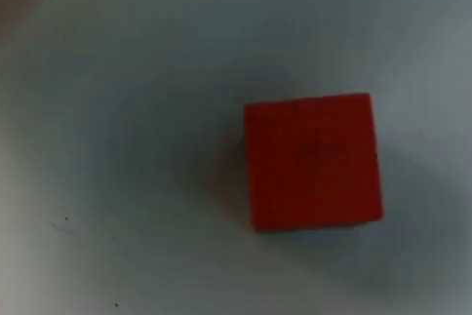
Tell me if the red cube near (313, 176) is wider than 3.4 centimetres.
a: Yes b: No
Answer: a
